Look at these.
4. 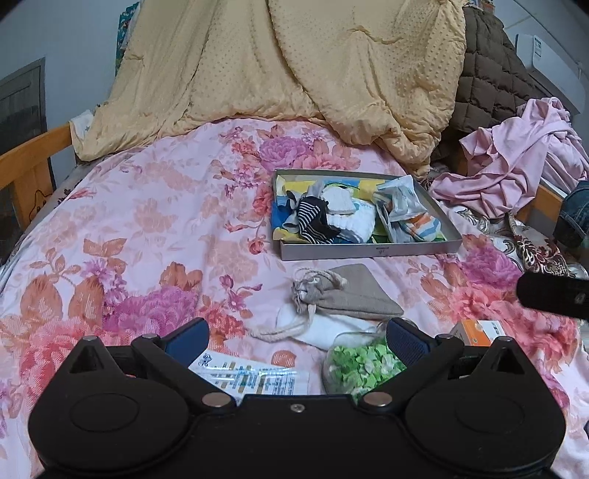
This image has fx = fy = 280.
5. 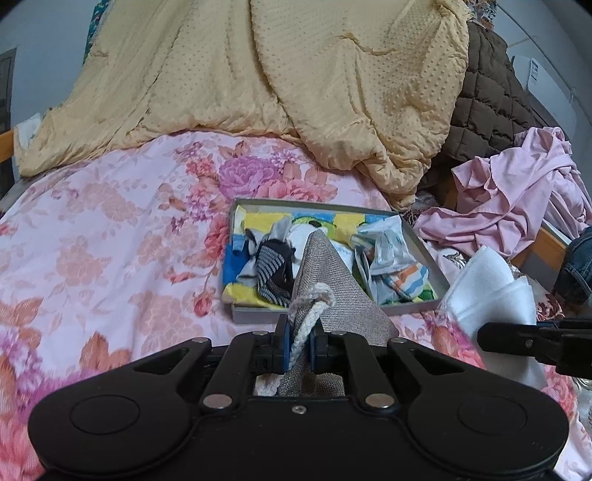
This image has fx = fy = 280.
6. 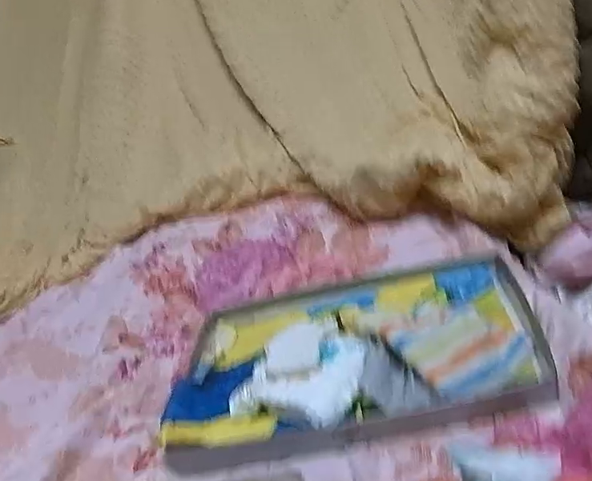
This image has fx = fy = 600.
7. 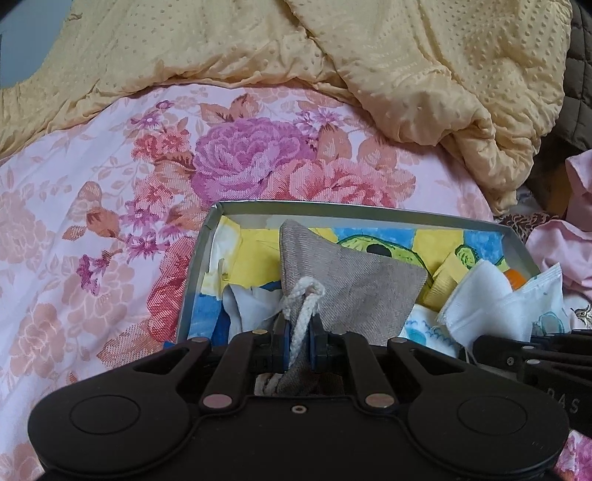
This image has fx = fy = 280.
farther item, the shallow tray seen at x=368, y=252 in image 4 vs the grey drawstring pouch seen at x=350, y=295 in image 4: the shallow tray
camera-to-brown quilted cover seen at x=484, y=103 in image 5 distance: 54.9 centimeters
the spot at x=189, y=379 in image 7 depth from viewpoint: 7.0 centimeters
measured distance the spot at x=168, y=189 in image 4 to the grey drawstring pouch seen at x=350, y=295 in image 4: 38.3 centimeters
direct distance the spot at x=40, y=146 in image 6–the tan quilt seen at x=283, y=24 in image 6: 54.1 centimeters
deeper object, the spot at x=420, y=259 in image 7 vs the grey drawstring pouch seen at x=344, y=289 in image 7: the spot at x=420, y=259 in image 7
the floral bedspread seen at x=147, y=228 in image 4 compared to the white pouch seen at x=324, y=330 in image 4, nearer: the white pouch
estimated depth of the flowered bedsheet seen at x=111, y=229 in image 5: 35.0 centimeters
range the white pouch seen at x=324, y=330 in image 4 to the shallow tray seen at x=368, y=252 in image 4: 18.7 centimeters
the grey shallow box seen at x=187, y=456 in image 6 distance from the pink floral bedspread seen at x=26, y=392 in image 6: 26.2 centimeters
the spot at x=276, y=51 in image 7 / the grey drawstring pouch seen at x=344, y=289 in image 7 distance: 34.1 centimeters
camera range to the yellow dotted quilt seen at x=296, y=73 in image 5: 65.5 centimeters
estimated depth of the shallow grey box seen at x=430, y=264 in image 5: 48.0 centimeters
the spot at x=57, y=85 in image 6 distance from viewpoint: 116.6 centimeters
